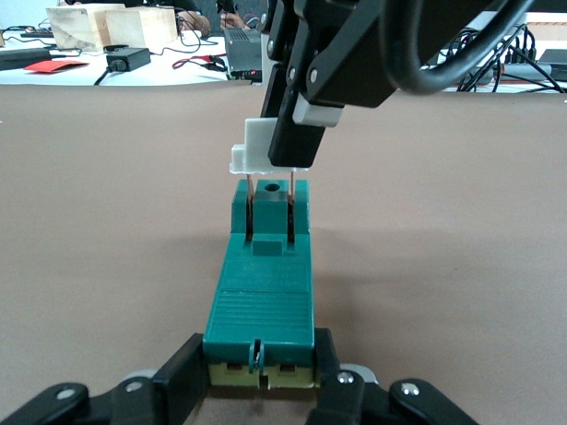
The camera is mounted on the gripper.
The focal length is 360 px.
Is pixel (53, 382) or is pixel (481, 135) the farther one from the camera? It's pixel (481, 135).
Give me the depth of pixel (0, 194). Measure in mm. Around 278 mm.
Next, the distance between pixel (451, 221) and pixel (39, 146). Measure in mm. Around 392 mm, point to point.
What depth does the camera see pixel (39, 146) at? Measure in mm. It's about 362 mm away.
